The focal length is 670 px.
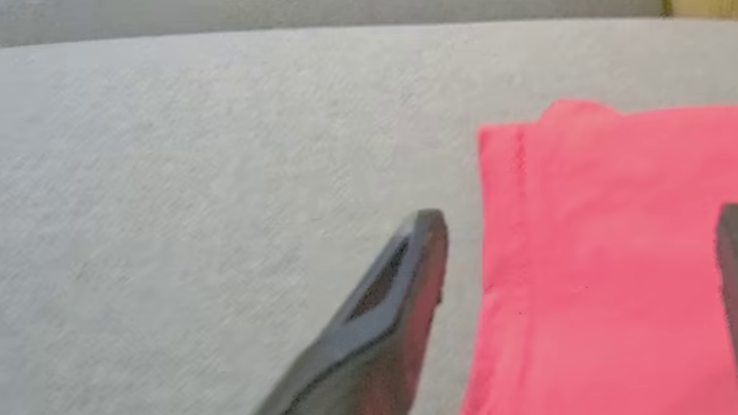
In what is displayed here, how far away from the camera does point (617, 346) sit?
0.563ft

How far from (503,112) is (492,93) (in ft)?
0.059

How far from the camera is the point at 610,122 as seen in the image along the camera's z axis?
0.216m

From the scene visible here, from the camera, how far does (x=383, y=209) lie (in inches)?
10.51

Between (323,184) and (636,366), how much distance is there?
15.3 cm

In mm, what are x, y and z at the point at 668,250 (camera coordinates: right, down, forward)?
(85, 13, 182)

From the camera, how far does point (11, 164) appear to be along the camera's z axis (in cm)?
32.2

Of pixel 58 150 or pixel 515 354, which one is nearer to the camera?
pixel 515 354

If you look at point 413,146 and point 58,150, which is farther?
point 58,150

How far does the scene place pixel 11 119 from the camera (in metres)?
0.349

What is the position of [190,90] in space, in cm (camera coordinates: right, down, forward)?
(-8.0, -5.5, 34.9)

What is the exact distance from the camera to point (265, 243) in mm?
265

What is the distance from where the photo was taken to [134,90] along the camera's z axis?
0.356 meters

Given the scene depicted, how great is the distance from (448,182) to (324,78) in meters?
0.102

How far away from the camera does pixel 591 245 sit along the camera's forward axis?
19.3cm

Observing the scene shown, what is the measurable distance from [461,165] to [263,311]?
93mm

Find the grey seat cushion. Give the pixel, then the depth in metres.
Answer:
(37, 242), 0.284 metres
